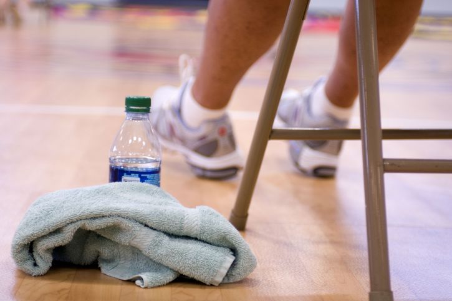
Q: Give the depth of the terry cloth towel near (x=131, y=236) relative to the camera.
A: About 1.06 metres.
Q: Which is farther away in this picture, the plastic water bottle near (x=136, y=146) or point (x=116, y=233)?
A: The plastic water bottle near (x=136, y=146).
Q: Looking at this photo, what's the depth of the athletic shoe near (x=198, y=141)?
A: About 1.49 metres.
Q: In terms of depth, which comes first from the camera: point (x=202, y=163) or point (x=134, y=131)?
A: Point (x=134, y=131).
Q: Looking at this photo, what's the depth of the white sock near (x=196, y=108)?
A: About 1.47 metres.
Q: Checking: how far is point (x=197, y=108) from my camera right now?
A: About 1.47 metres.
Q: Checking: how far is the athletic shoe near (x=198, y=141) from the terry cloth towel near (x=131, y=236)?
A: About 0.45 metres.
